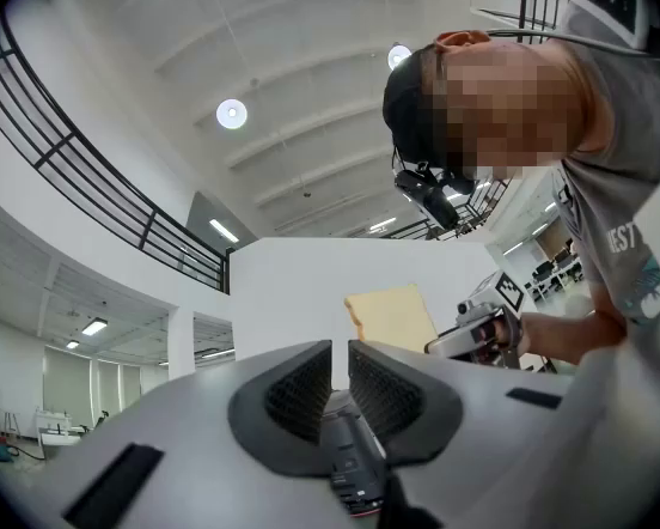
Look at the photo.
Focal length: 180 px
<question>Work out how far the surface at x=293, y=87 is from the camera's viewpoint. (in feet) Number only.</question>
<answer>10.1</answer>
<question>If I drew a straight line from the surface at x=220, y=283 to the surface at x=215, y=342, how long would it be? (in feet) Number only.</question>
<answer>7.6</answer>
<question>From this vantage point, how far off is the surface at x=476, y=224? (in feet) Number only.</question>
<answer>14.9</answer>
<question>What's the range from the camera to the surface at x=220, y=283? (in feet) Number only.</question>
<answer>9.9</answer>
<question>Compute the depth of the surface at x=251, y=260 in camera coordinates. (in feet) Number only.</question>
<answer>10.5</answer>
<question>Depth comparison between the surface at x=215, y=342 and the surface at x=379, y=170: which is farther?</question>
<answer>surface at x=379, y=170</answer>
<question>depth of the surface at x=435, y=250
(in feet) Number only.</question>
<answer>8.4</answer>
